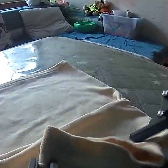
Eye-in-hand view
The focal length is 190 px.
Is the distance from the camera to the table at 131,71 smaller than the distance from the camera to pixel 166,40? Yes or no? Yes.
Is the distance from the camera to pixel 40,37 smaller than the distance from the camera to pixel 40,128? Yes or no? No.
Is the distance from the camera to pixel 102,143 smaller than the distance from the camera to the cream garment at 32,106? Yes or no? Yes.
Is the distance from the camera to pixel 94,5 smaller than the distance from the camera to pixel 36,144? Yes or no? No.
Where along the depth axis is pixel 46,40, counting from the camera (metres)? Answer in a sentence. The distance between the camera and pixel 46,40 comes out to 0.705 metres.
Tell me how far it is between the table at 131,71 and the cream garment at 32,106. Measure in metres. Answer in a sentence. The 3D distance between the table at 131,71 and the cream garment at 32,106 comes to 0.271 metres.
